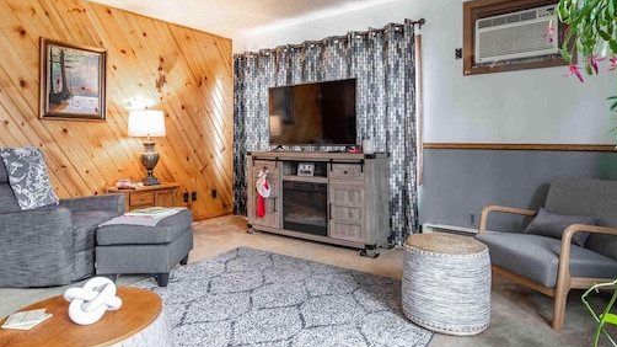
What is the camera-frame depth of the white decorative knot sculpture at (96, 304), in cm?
152.2
